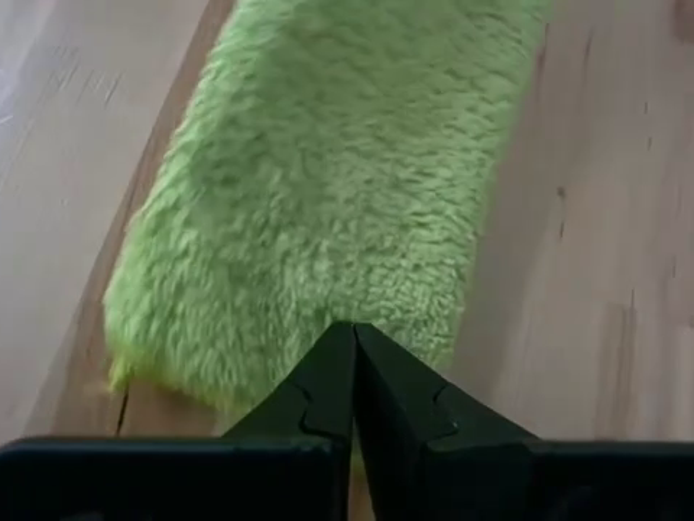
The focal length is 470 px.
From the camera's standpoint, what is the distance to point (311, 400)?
6.7 centimetres

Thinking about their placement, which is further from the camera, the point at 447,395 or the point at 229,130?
the point at 229,130

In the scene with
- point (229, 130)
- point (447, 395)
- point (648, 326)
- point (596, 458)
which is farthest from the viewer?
point (648, 326)

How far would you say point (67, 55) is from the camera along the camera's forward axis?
5.34 inches

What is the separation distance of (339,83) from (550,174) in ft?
0.23

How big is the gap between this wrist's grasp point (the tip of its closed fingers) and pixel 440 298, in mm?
23

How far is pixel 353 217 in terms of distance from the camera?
0.12m

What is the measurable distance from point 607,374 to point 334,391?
0.309ft

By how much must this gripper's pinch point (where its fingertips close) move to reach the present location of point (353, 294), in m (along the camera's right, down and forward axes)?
(-0.002, -0.012, 0.002)

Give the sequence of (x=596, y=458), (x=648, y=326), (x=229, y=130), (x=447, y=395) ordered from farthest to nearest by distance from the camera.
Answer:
1. (x=648, y=326)
2. (x=229, y=130)
3. (x=447, y=395)
4. (x=596, y=458)

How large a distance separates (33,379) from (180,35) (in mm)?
108

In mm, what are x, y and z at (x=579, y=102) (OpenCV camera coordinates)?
(72, -50, 151)

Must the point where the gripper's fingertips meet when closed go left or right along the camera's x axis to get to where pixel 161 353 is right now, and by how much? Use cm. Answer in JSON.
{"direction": "left", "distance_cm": 4.6}

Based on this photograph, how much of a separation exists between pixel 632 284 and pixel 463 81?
0.245ft

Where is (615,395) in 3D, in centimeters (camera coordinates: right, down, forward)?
(7.1, 3.6, 12.8)

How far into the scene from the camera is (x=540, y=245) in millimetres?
137

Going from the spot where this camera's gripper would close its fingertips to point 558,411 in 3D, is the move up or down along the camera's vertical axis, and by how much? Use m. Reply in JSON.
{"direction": "down", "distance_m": 0.020}

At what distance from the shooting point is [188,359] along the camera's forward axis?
106 millimetres

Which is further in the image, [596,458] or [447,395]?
[447,395]

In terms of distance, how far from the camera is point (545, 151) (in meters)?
0.14

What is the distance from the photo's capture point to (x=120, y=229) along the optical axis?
124mm

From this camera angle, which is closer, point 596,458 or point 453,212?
point 596,458

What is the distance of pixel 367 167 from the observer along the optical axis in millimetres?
119

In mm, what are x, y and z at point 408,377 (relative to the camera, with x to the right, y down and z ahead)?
(10, 19, 76)

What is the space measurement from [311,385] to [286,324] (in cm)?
3.8

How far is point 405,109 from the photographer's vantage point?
0.12 m
